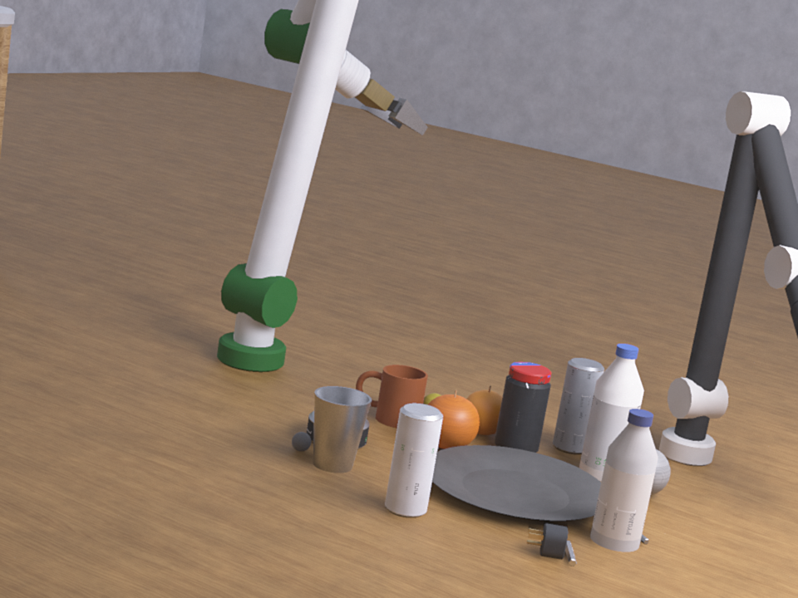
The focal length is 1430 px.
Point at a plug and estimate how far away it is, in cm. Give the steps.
Location: (550, 540)
Edges: (528, 537), (566, 543)
Size in pixels = √((566 - 528)² + (543 - 537)²) = 38 px
True size ≈ 4.6 cm
Depth = focal length · true size / size in pixels = 1430 · 4.6 / 38 = 173.1 cm
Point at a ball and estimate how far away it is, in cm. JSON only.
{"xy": [301, 441], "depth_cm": 191.4}
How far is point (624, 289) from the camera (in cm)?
321.7
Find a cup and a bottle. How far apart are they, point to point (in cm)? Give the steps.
Cup: pixel (338, 427), depth ≈ 184.9 cm
Bottle: pixel (626, 486), depth ≈ 174.6 cm
Difference in the image plane ≈ 36.0 cm
Depth difference = 184.9 - 174.6 = 10.3 cm
Total distance = √(difference in the image plane² + depth difference²) = √(36.0² + 10.3²) = 37.4 cm
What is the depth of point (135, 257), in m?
2.81
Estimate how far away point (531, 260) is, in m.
3.37
